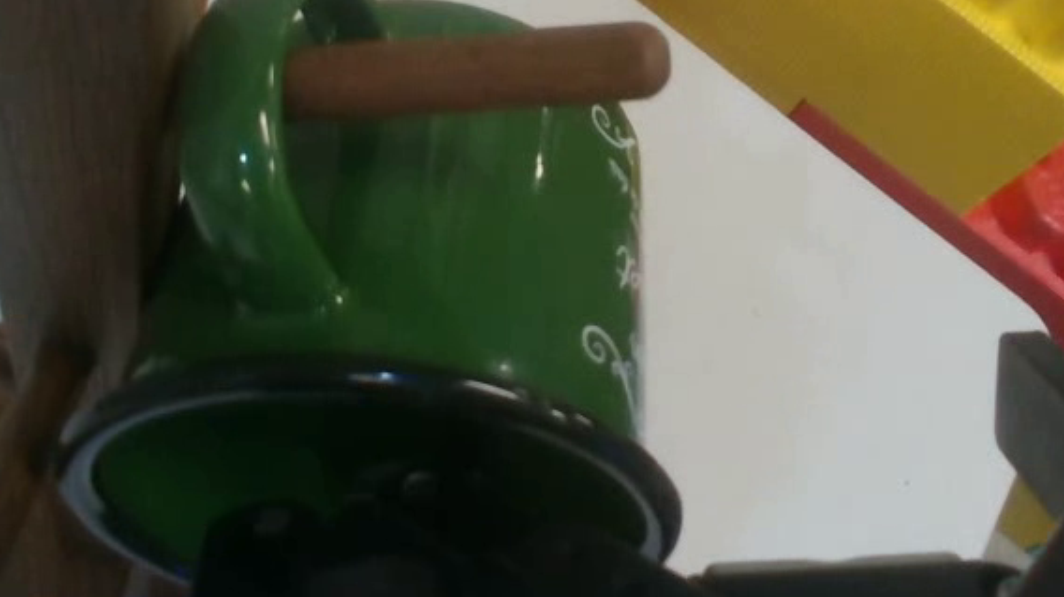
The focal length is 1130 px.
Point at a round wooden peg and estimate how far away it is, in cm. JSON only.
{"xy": [484, 68], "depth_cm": 13.4}
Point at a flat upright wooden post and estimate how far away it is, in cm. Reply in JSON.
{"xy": [49, 64], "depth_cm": 12.7}
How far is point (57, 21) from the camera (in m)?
0.121
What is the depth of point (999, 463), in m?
0.484
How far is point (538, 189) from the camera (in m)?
0.168
